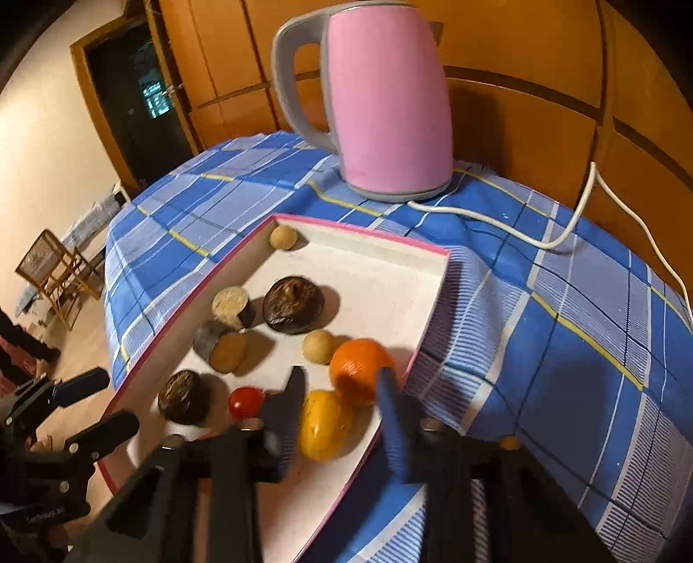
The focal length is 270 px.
**Question:** How far do you reckon pixel <269, 134> is from the orange at <355, 364>?
(A) 42.3 centimetres
(B) 73.2 centimetres
**Answer:** (B) 73.2 centimetres

**Question:** depth from camera for the orange at <355, 364>
(A) 58.5 centimetres
(B) 118.5 centimetres
(C) 14.2 centimetres
(D) 28.9 centimetres
**Answer:** (C) 14.2 centimetres

**Question:** Estimate the camera's range to the small tan ball at <318, 347>.
(A) 30.7 centimetres
(B) 17.2 centimetres
**Answer:** (B) 17.2 centimetres

**Question:** Which is the closer of the two, the tray at <368, 243> or the yellow fruit at <322, 427>?
(A) the tray
(B) the yellow fruit
**Answer:** (B) the yellow fruit

**Question:** If you measured from the camera, would pixel <317, 517> or pixel <512, 113> be closer?
(A) pixel <317, 517>
(B) pixel <512, 113>
**Answer:** (A) pixel <317, 517>

**Question:** What's the camera depth reading for pixel <325, 73>?
(A) 21.0 centimetres
(B) 11.6 centimetres
**Answer:** (A) 21.0 centimetres

**Question:** the depth at pixel <148, 340>?
(A) 8.4 centimetres
(B) 13.8 centimetres
(C) 37.6 centimetres
(D) 22.8 centimetres
**Answer:** (D) 22.8 centimetres

**Question:** Can you tell me whether pixel <391, 341> or pixel <245, 205> is closer to the camera?
(A) pixel <391, 341>
(B) pixel <245, 205>
**Answer:** (A) pixel <391, 341>

